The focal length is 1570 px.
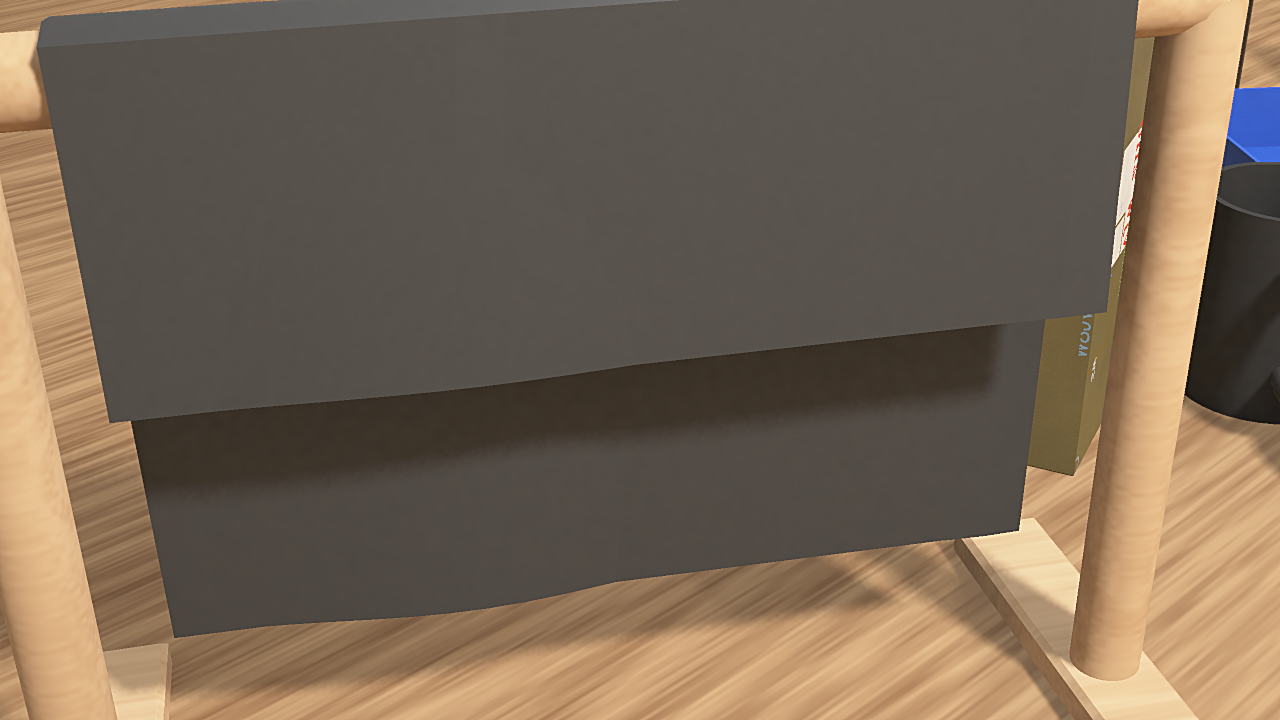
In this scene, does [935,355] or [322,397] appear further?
[935,355]

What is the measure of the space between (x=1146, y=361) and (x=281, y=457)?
0.232 metres

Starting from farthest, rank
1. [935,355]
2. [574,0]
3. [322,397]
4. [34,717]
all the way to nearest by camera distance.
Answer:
[935,355] > [34,717] > [322,397] > [574,0]

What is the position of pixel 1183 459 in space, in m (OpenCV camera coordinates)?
(0.211, 0.039, 0.608)

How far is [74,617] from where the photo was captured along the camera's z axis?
1.270 feet

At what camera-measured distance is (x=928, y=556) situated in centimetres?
55.3

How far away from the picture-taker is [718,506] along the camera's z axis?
1.462 ft

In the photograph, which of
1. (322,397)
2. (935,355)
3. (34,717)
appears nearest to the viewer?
(322,397)

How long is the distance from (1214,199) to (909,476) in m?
0.114

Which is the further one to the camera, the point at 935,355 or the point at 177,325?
the point at 935,355

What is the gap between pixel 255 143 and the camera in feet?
1.108

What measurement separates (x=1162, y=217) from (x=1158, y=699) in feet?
0.496

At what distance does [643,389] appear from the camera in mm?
423

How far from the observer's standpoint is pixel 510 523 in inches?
16.92

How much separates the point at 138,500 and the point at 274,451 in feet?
0.693

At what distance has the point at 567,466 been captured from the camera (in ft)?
1.400

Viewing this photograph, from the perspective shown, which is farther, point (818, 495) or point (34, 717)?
point (818, 495)

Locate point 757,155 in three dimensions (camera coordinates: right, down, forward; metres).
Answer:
(0.027, -0.047, 0.364)

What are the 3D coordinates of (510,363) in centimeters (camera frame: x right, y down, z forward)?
(-3.1, 0.1, 37.1)

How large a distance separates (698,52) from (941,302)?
0.092 metres

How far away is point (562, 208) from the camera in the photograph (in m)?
0.359

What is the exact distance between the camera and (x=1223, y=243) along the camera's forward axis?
614 mm

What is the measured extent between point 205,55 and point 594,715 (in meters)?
0.243
